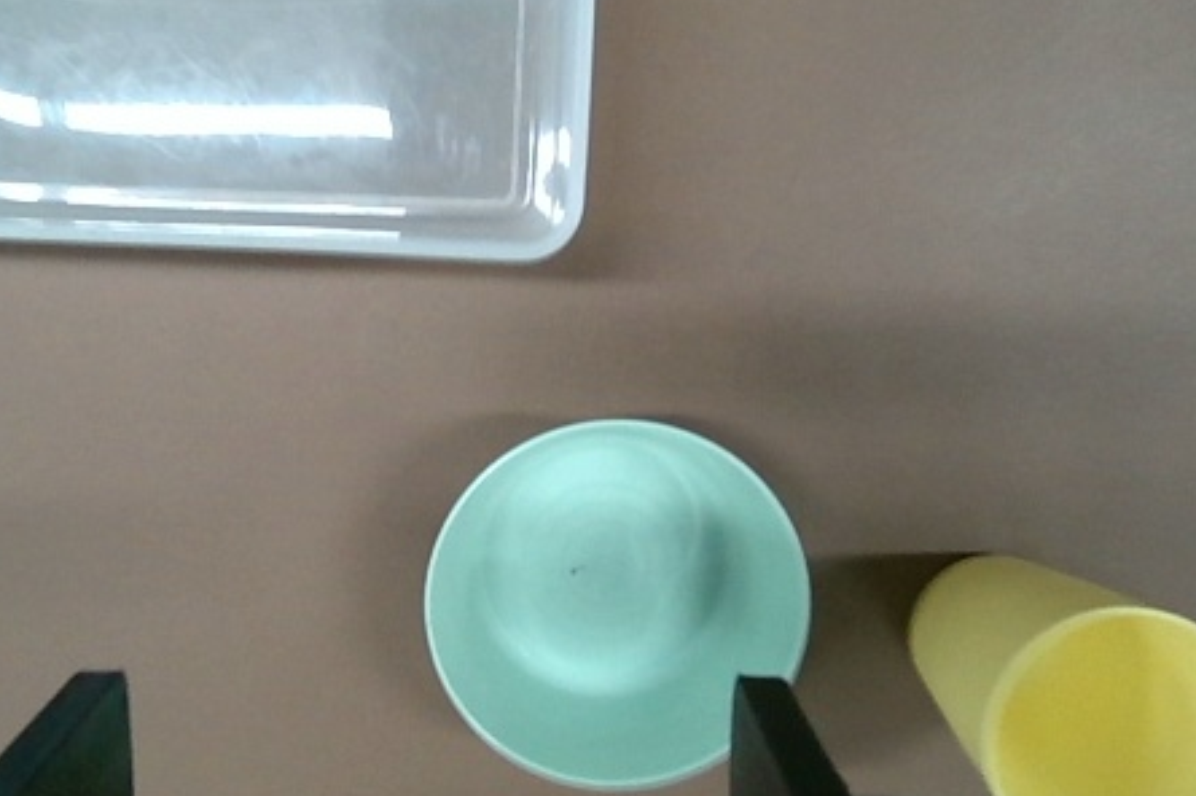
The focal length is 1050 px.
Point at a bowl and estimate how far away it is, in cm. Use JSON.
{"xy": [619, 606], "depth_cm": 36.8}
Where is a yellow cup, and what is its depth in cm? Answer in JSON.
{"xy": [1103, 716], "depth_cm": 34.0}
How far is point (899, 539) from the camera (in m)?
0.365
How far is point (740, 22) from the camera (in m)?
0.347
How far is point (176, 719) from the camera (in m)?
0.374
